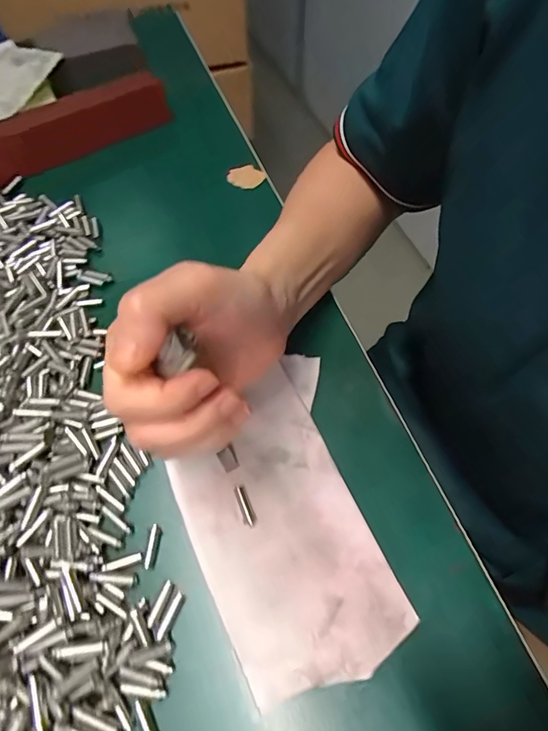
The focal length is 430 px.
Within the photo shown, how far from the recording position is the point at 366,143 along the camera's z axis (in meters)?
0.270

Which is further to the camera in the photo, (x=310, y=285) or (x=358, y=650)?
(x=310, y=285)

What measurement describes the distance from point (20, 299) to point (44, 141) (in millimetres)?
162

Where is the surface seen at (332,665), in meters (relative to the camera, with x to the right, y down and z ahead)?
(0.027, 0.138, 0.196)

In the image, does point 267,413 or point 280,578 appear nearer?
point 280,578

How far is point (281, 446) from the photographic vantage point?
0.249 metres

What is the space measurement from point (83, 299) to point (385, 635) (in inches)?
10.72

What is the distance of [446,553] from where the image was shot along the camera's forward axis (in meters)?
0.221

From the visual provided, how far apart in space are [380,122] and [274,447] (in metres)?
0.205

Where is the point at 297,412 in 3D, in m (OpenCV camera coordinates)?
(0.014, 0.028, 0.260)

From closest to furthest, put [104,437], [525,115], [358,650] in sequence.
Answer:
[525,115] → [358,650] → [104,437]

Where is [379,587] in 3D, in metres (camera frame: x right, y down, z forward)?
(0.053, 0.111, 0.212)

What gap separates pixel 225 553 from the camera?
218 mm

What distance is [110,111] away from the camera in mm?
368

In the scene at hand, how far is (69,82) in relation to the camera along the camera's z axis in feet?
1.464

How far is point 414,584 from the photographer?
215 millimetres

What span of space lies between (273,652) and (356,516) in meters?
0.076

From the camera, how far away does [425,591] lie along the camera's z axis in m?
0.212

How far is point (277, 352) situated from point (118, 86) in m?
0.304

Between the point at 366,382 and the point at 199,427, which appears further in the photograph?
the point at 366,382

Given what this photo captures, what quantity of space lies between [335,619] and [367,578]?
0.025 metres

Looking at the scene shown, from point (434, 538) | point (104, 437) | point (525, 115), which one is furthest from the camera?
point (104, 437)

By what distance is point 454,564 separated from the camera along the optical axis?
8.52 inches
